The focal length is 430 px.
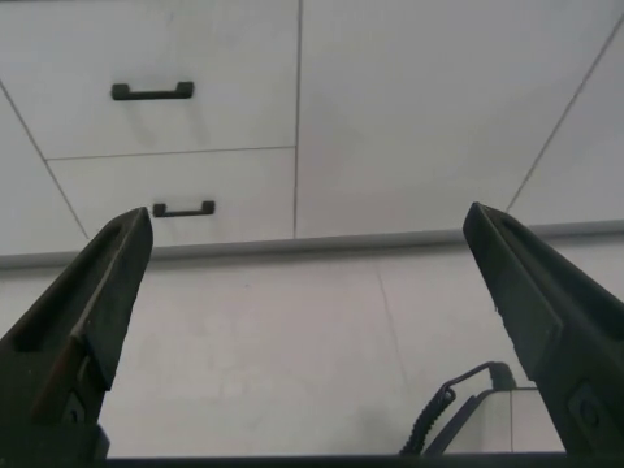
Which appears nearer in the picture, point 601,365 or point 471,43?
point 601,365

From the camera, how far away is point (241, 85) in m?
0.478

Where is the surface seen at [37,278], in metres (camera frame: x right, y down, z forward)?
(-0.519, 0.084, 0.745)

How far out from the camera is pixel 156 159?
1.762 ft

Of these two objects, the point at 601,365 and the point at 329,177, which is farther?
the point at 329,177

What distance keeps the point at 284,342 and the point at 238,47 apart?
0.465 m

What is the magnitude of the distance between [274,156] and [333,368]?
0.357 metres

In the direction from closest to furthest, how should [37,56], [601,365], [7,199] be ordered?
[601,365] < [37,56] < [7,199]

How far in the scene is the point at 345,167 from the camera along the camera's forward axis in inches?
23.22

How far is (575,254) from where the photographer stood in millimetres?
894

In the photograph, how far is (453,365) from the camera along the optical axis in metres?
0.709

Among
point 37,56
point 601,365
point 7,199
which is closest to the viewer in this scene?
point 601,365

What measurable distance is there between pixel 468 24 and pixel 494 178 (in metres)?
0.258

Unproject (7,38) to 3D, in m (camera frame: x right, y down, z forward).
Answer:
(-0.314, -0.202, 0.405)

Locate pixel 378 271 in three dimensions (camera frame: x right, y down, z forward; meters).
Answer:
(0.126, 0.071, 0.818)

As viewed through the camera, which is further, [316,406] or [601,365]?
[316,406]

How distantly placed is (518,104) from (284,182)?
0.320 meters

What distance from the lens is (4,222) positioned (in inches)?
23.26

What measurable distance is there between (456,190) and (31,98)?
1.918 feet

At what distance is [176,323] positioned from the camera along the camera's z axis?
709 mm

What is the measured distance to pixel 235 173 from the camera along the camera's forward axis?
1.879 ft

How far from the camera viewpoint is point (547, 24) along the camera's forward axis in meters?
0.481

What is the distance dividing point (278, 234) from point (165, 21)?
1.153 feet
